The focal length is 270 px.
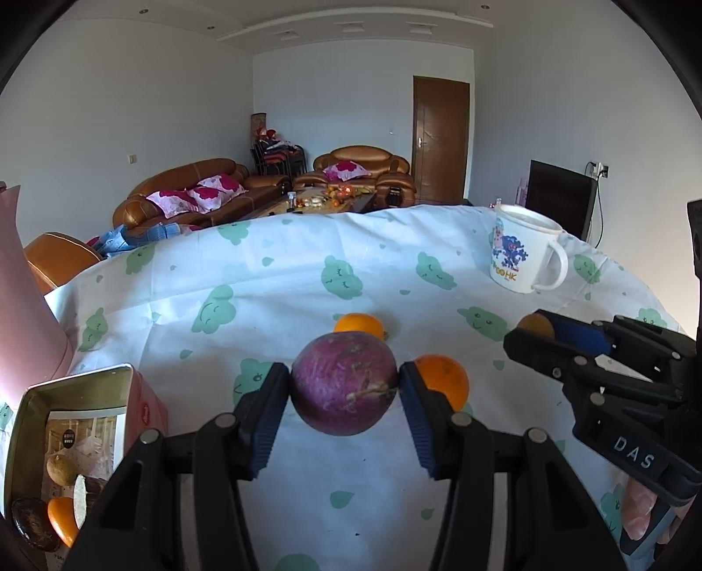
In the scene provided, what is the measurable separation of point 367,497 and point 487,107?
4.11 meters

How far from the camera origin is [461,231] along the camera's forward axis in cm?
36.2

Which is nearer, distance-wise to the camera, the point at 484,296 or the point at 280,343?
the point at 280,343

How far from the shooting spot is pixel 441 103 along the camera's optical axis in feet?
10.00

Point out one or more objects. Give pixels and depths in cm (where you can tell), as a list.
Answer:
- purple passion fruit (343, 383): 9.7 cm
- open metal tin (32, 408)
- patterned tablecloth (272, 281): 29.5 cm

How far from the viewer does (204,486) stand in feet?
0.15

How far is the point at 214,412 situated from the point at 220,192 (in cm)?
269.3

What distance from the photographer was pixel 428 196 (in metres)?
3.88

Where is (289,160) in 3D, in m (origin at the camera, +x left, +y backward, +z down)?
(0.781, -3.478, -2.044)

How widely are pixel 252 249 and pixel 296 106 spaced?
171.53 inches

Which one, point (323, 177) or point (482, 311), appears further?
point (323, 177)

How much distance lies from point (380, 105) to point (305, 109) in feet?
3.85

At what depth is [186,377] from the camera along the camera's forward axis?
189 millimetres

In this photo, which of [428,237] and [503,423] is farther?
[428,237]

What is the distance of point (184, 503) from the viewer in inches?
4.14

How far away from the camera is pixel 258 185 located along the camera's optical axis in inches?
118.82

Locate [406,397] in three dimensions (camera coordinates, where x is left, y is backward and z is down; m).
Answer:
(-0.025, -0.102, 0.039)

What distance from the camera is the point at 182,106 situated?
2.12m
